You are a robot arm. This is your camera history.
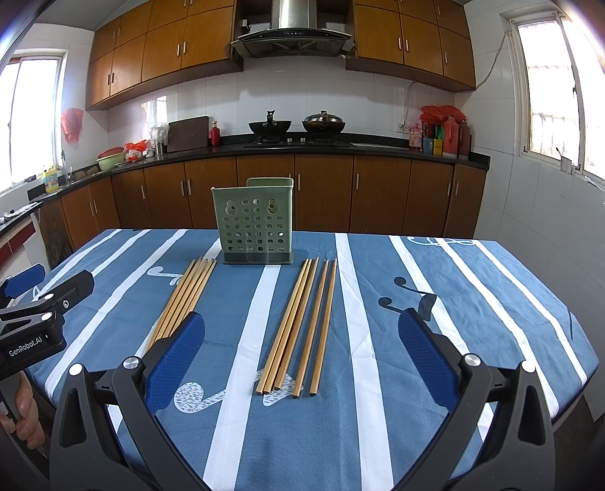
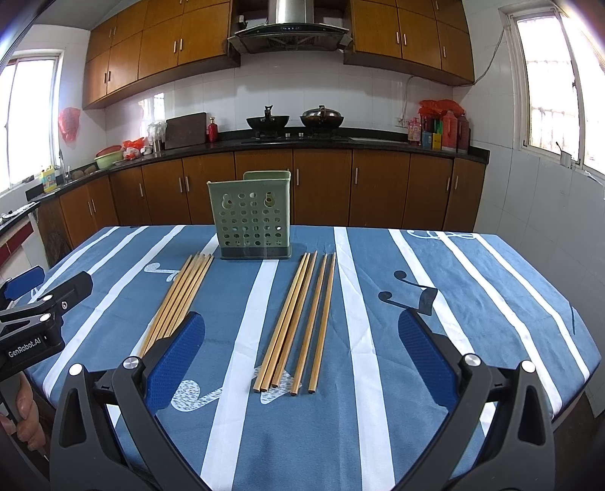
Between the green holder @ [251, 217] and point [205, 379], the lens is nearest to point [205, 379].
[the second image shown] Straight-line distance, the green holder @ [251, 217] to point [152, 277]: 0.7 feet.
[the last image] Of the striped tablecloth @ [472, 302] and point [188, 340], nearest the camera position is point [188, 340].
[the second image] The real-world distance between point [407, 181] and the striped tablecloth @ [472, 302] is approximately 4.6 feet.
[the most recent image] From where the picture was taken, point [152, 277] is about 1.2 feet away.
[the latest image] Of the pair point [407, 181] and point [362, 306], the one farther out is point [407, 181].
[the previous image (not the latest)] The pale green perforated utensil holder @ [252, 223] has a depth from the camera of 1.3 feet.
